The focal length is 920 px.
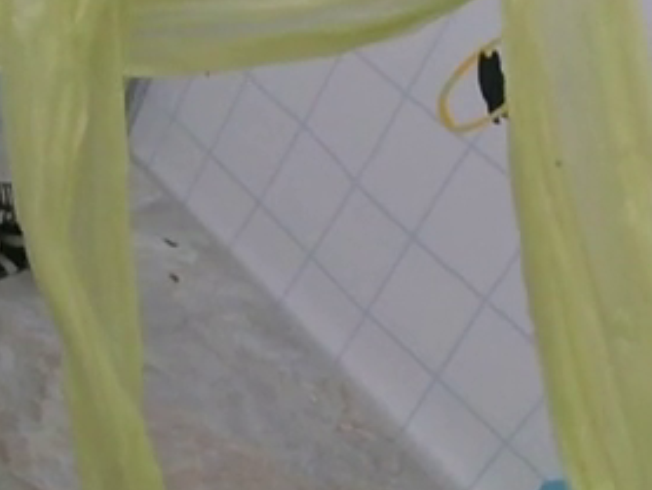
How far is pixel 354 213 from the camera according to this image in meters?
0.722

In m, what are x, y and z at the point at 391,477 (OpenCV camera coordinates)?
(0.043, 0.153, 0.598)

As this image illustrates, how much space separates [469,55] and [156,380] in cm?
31.2

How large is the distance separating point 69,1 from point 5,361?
1.522 feet

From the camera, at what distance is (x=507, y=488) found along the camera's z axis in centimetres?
63.4

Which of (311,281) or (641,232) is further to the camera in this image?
(311,281)

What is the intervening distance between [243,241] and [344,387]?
0.613 ft

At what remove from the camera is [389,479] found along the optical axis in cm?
59.4

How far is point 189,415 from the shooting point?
0.554 m

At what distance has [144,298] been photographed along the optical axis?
25.41 inches

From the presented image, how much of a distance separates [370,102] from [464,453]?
273 millimetres

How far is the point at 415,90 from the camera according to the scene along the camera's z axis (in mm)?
687

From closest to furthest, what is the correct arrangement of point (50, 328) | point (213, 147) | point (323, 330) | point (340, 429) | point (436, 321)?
1. point (50, 328)
2. point (340, 429)
3. point (436, 321)
4. point (323, 330)
5. point (213, 147)

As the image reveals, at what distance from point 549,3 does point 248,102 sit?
2.365 feet

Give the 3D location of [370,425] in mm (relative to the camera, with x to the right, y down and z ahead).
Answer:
(31, 127, 641)

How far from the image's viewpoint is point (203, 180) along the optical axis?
2.721ft

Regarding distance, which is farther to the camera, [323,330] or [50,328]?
[323,330]

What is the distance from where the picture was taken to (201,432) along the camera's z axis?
1.790ft

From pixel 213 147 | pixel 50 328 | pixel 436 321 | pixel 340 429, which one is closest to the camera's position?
pixel 50 328

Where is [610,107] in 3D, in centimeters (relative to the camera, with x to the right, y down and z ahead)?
(2.6, -1.3, 8.6)

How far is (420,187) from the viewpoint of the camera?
68.5 cm

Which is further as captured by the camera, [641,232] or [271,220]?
[271,220]

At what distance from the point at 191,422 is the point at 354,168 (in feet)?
0.851
